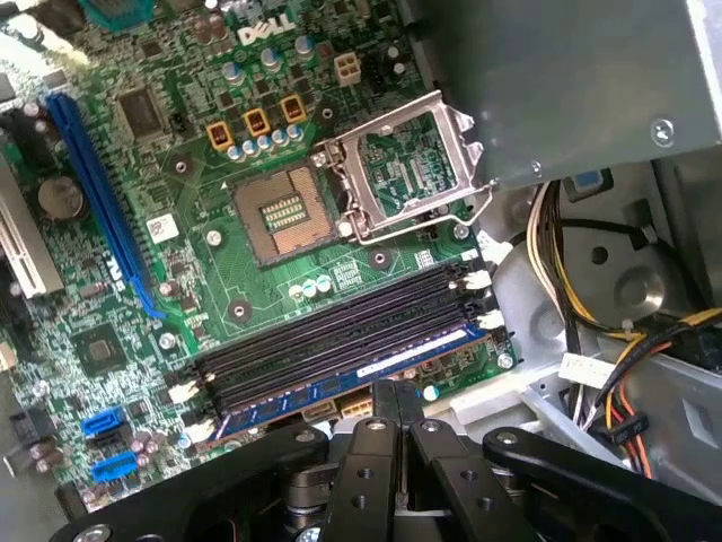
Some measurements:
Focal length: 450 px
distance camera the spot at pixel (457, 154)
1) 0.197 meters
2) 0.377 meters
=> 1
The spot at pixel (194, 303) is how far from the camera?
1) 0.221 meters
2) 0.141 meters
3) 0.345 meters
=> 1
How far off is the spot at pixel (420, 168) from whoever took this picture?
1) 0.221 meters
2) 0.138 meters
3) 0.086 meters
4) 0.053 meters
=> 1
